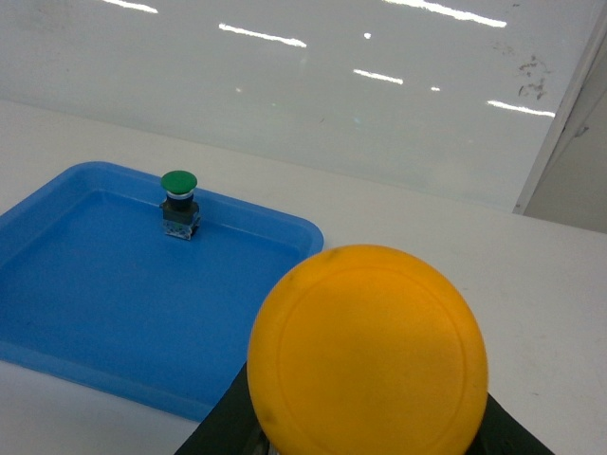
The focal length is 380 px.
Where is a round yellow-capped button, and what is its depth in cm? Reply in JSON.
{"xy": [369, 348], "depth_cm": 6.4}
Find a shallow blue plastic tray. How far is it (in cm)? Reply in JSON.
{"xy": [94, 295], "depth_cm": 36.3}
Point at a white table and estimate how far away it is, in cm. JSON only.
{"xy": [532, 284], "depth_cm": 50.2}
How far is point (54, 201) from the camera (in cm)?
42.3
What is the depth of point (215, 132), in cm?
62.4
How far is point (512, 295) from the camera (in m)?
0.48
